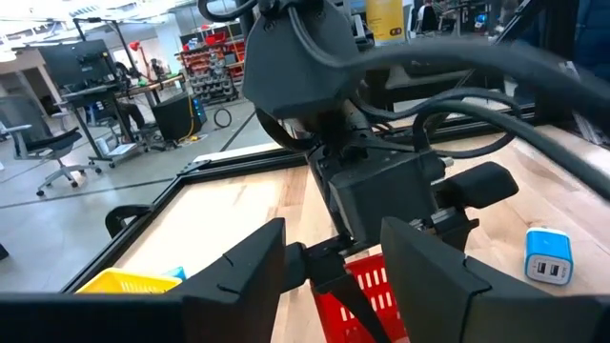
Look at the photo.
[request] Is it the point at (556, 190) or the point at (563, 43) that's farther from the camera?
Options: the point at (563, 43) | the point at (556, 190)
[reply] the point at (563, 43)
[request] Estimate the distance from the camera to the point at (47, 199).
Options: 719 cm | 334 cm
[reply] 334 cm
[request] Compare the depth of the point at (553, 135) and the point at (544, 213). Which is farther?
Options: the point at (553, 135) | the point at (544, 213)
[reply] the point at (553, 135)
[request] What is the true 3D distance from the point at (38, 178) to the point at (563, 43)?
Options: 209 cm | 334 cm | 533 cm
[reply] 533 cm
